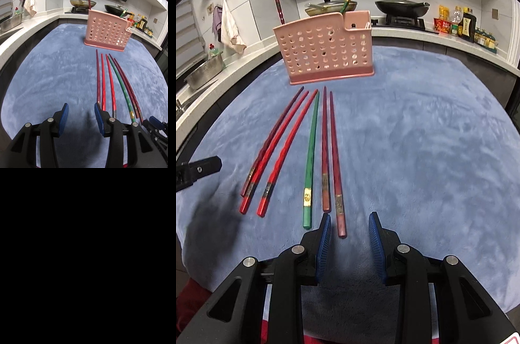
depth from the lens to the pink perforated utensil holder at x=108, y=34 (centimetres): 24.7
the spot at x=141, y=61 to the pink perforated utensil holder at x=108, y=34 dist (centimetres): 21.3
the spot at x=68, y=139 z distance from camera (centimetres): 12.5
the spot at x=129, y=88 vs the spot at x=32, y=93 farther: spot at x=129, y=88
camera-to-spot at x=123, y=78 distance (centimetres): 22.2
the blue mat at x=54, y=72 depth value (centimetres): 20.4
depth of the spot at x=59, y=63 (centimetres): 22.4
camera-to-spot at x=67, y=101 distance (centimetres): 16.7
